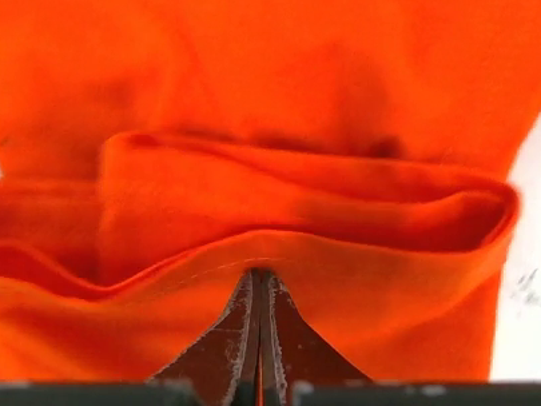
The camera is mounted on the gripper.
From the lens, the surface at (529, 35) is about 141 mm away.
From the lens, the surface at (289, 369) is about 82 mm away.
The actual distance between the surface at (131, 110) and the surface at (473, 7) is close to 102 mm.
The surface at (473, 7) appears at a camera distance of 141 mm.
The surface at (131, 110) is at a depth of 161 mm.
